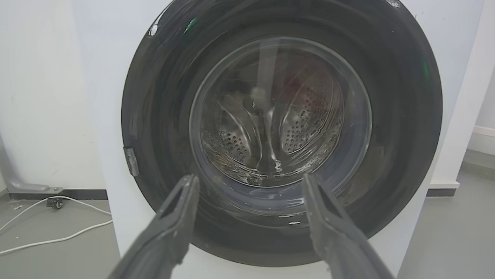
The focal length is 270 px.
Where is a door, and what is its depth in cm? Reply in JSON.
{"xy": [409, 119], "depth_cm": 40.7}
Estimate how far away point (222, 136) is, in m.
0.49
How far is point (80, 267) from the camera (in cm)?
80.5
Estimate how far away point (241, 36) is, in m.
0.37
